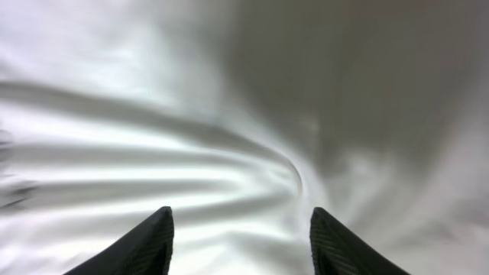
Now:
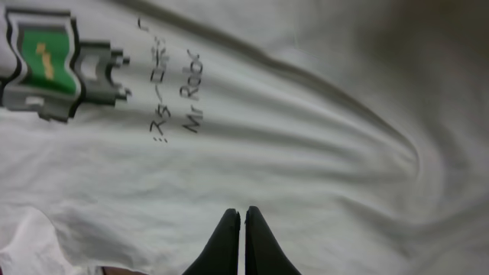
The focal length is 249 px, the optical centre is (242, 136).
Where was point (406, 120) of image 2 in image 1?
[257, 123]
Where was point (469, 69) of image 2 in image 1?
[307, 46]
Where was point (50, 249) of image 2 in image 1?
out of view
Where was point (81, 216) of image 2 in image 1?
out of view
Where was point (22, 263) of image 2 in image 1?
out of view
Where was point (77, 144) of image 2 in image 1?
out of view
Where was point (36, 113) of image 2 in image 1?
out of view
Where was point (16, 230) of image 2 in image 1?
out of view
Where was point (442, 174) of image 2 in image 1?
[316, 177]
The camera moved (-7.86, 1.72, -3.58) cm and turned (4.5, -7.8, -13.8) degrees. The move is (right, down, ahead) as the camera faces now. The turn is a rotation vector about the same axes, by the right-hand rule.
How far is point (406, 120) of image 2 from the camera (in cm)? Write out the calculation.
Match in image 1: (257, 123)
Lens distortion: small
Without the rotation = (257, 123) rotated by (-4.5, 7.8, 13.8) degrees = (292, 150)
Disparity in x = 292 − 406 = -114 px
Pixels from centre = 292 − 242 = 50 px
Depth = (focal length × move right − pixels from centre × move ahead) / disparity = (249 × (-7.86) − 50 × (-3.58)) / (-114) = (-1957.14 − (-179)) / (-114) = -1778.14 / (-114) = 15.6 cm
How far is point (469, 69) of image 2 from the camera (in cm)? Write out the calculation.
Match in image 1: (307, 46)
Lens distortion: small
Without the rotation = (307, 46) rotated by (-4.5, 7.8, 13.8) degrees = (361, 86)
Disparity in x = 361 − 469 = -108 px
Pixels from centre = 361 − 242 = 119 px
Depth = (focal length × move right − pixels from centre × move ahead) / disparity = (249 × (-7.86) − 119 × (-3.58)) / (-108) = (-1957.14 − (-426.02)) / (-108) = -1531.12 / (-108) = 14.2 cm
